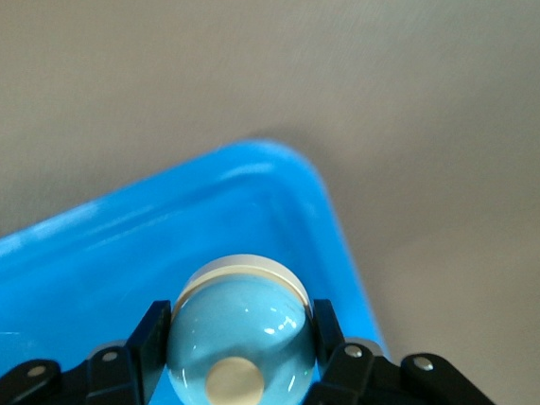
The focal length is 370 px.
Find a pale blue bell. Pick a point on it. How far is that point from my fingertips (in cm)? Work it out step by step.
Where the fingertips would meet: at (241, 315), depth ≈ 16.4 cm
Pale blue bell: at (241, 331), depth ≈ 12.7 cm
Ahead = object depth - fingertip depth = 12.7 - 16.4 = -3.7 cm
Right of the fingertips ≈ 0.3 cm
Down from the fingertips ≈ -0.8 cm
Total distance = √(ahead² + right² + down²) = √((-3.7)² + 0.3² + (-0.8)²) = 3.8 cm
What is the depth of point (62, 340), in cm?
20.3
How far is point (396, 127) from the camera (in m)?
0.203
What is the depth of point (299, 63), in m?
0.194
